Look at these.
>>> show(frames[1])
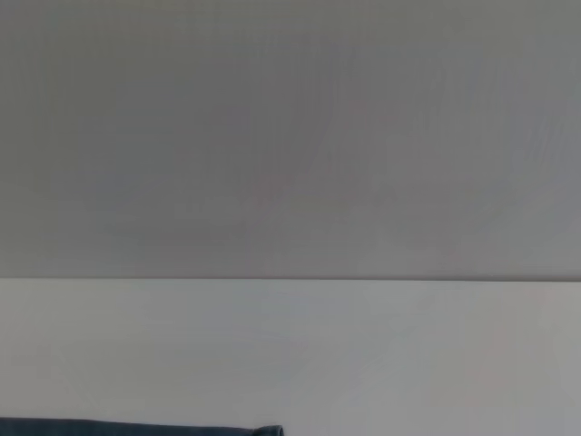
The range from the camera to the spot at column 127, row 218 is 427 mm.
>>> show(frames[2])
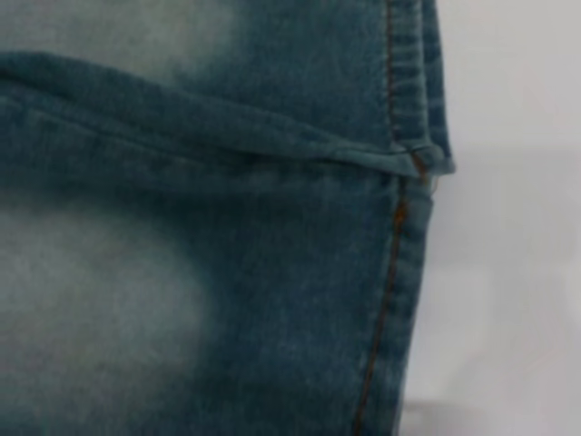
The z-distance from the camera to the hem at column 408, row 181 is 234 mm.
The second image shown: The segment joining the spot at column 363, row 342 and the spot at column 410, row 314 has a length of 22 mm.
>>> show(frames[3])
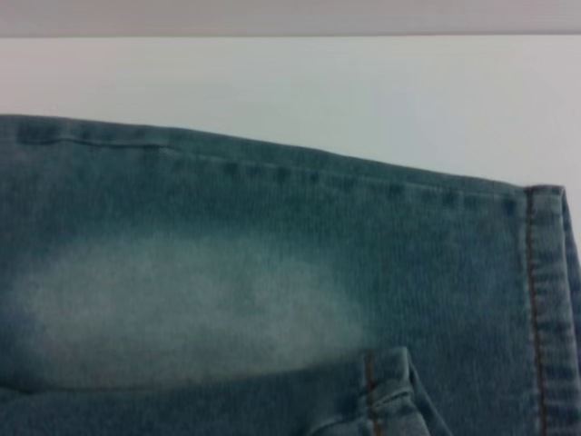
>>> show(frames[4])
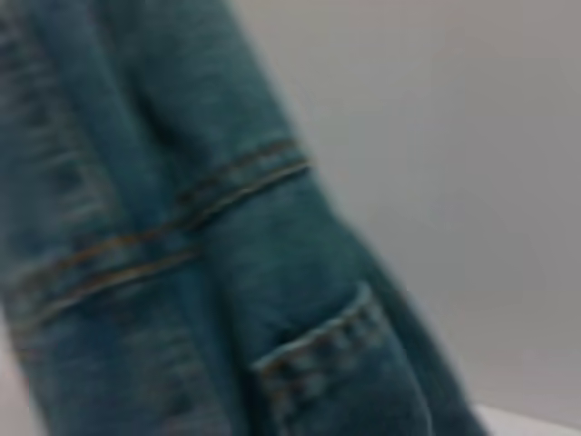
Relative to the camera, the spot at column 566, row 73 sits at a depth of 266 mm.
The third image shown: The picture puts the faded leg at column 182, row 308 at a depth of 269 mm.
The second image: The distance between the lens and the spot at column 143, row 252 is 230 mm.
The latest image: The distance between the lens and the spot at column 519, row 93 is 279 mm.
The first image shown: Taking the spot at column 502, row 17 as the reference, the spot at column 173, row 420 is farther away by 54 mm.
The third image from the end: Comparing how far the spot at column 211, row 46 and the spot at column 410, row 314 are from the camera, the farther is the spot at column 211, row 46.
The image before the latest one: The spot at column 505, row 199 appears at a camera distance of 290 mm.
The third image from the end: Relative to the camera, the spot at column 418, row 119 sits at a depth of 252 mm.
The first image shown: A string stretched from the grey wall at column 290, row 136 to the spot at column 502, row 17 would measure 146 mm.
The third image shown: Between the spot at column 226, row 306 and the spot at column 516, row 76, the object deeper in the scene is the spot at column 516, row 76.
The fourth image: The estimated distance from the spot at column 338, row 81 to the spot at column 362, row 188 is 66 mm.
